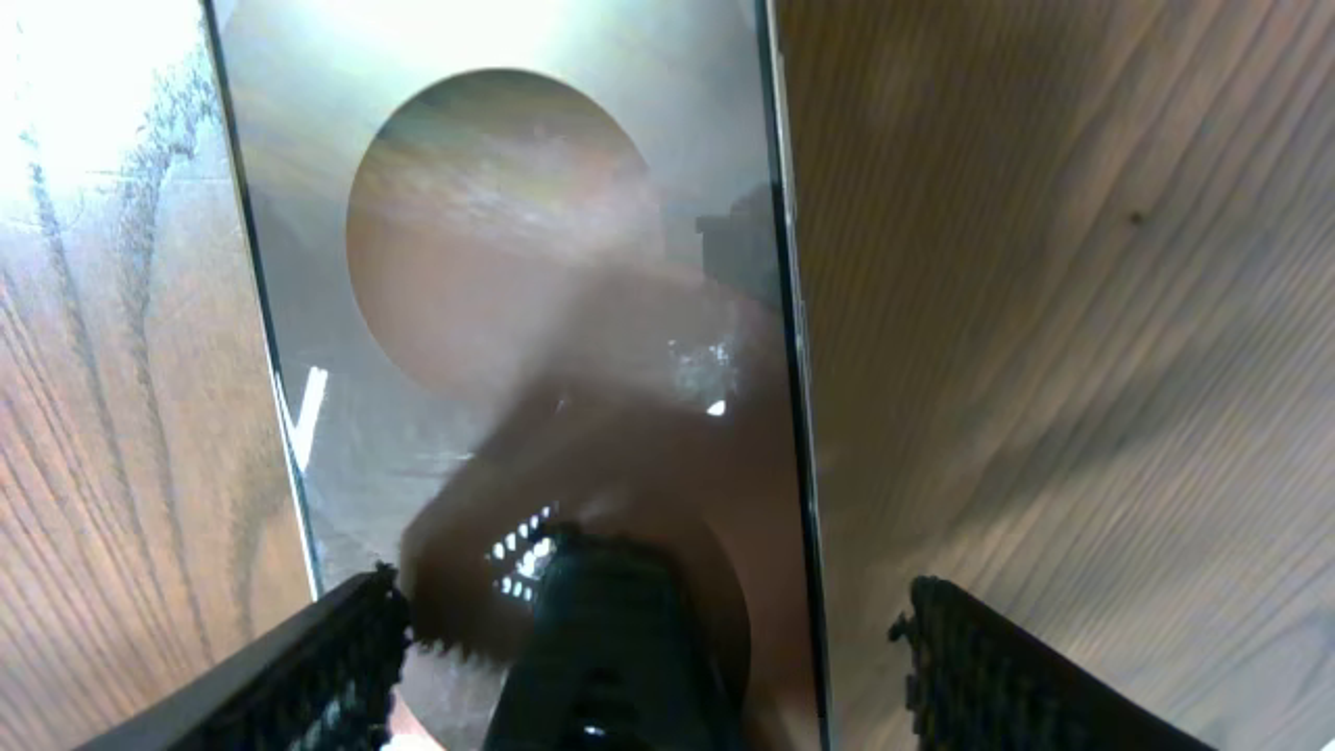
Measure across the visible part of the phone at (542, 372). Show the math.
Physical span ~ 15.9 cm
Edges: (275, 390), (806, 356)
Apparent span = sqrt((806 - 275)**2 + (390 - 356)**2) = 532 px
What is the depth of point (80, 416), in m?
0.20
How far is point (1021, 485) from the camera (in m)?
0.26
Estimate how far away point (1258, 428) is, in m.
0.26
